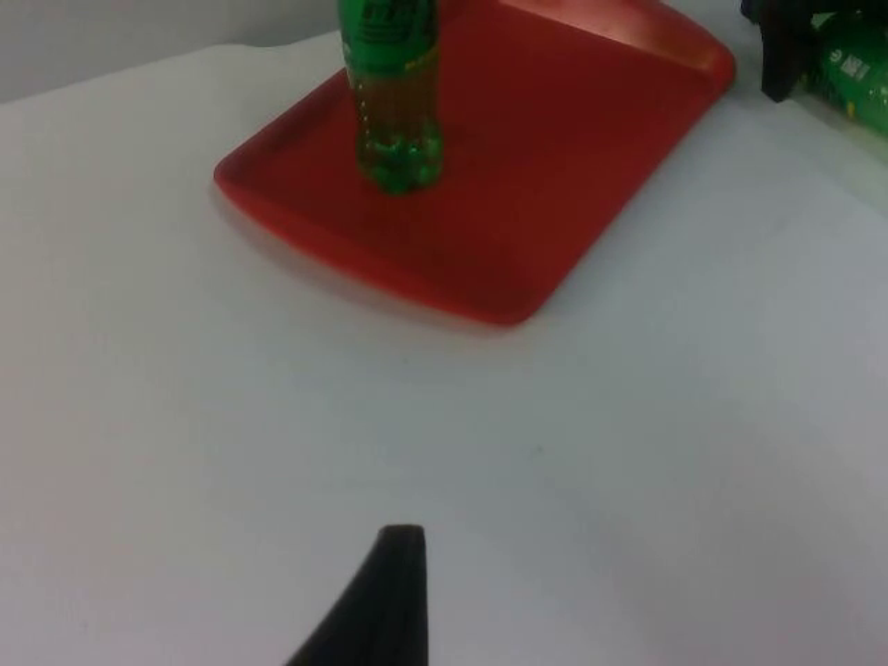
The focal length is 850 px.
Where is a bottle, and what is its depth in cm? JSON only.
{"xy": [396, 97], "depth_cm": 53.7}
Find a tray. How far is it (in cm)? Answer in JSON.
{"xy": [555, 154], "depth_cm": 62.2}
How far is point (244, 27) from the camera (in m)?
0.727
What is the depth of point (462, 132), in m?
0.641
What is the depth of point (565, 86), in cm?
67.8
